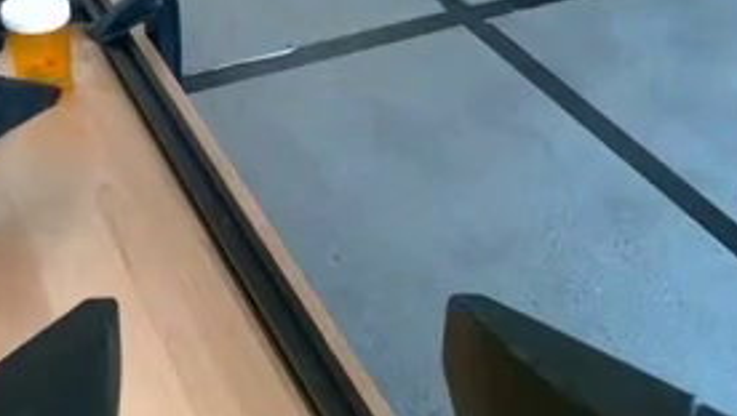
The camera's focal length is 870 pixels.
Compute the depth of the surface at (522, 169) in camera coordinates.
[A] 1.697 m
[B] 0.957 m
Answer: A
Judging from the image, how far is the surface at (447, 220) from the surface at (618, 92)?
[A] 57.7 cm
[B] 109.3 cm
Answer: A
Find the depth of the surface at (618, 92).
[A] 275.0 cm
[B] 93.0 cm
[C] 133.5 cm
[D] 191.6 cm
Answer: D
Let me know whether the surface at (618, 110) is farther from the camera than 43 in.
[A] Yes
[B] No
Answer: A
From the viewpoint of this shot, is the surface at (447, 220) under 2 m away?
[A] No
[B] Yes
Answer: B
